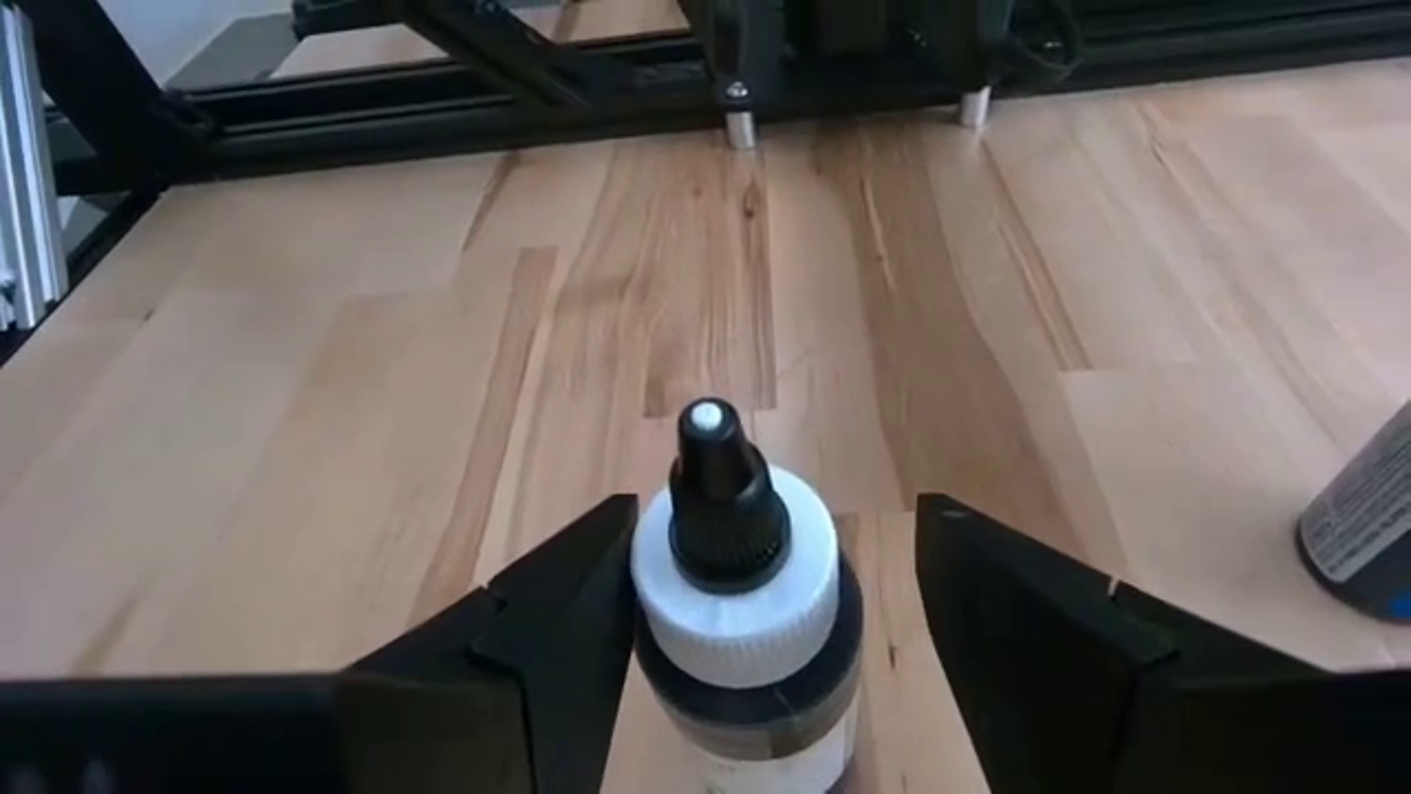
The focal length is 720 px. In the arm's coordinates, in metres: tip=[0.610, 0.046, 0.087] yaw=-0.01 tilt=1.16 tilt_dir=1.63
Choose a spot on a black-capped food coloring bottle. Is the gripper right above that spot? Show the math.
Black-capped food coloring bottle: pixel (741, 572)
Where the gripper would land: (814, 724)
Gap right in the picture ≈ -0.006 m
Gap up in the picture ≈ -0.019 m (as if seen from straight overhead; perspective puts the point's pixel above the landing spot)
Picture right, in the arm's axes = (cos(yaw), sin(yaw)) = (cos(-0.01), sin(-0.01)) = (1.000, -0.010)
Picture up, in the arm's axes = (-sin(yaw), cos(yaw)) = (0.010, 1.000)
Move = gap right · picture right + gap up · picture up = -0.006 · (1.000, -0.010) + (-0.019) · (0.010, 1.000) = (-0.006, -0.019) m
Goal = tip + move = (0.610, 0.046) + (-0.006, -0.019) = (0.604, 0.027) m
Length of the move = √((-0.006)² + (-0.019)²) = 0.01992 m
Lined up (within 0.02 m)? 0.01992 < 0.02, so yes
